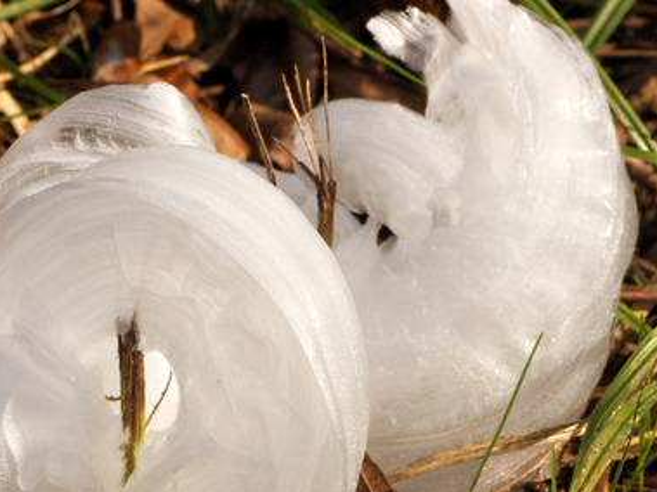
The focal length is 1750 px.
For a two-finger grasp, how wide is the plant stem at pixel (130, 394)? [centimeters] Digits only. 0.4
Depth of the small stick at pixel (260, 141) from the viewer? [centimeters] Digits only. 33.0
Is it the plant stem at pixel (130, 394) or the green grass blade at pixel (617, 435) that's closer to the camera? plant stem
